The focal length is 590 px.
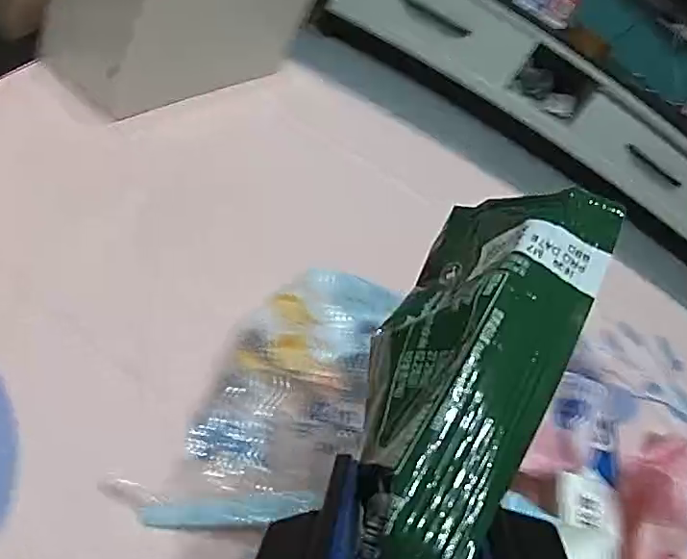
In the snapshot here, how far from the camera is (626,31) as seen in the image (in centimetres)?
174.0

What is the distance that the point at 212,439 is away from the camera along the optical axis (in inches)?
8.97

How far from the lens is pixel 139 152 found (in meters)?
0.336

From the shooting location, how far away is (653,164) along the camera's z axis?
67.34 inches

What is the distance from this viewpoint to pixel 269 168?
379 mm

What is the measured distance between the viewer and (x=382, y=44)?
1.798 meters

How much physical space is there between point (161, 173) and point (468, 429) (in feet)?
0.925

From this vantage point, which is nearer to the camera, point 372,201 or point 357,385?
point 357,385

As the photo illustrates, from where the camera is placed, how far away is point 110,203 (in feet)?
0.977

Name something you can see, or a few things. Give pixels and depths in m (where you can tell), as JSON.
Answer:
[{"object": "clear printed wrapper", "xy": [278, 380]}, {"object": "white box", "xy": [172, 5], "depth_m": 0.317}, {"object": "pink tablecloth", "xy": [47, 284], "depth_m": 0.245}, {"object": "green foil wrapper", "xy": [470, 438], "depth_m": 0.095}]

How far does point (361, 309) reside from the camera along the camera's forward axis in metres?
0.270

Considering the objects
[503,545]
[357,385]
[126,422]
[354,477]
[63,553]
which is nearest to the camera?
[503,545]

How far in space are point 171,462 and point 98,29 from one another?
0.862ft

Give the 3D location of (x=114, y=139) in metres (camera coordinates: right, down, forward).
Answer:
(-0.141, -0.087, 0.336)

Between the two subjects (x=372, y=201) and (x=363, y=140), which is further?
(x=363, y=140)

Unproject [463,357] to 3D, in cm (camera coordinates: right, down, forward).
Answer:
(2.2, 1.4, 10.7)

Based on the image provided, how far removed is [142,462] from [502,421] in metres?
0.159

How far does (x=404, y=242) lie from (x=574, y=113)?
1.598 meters
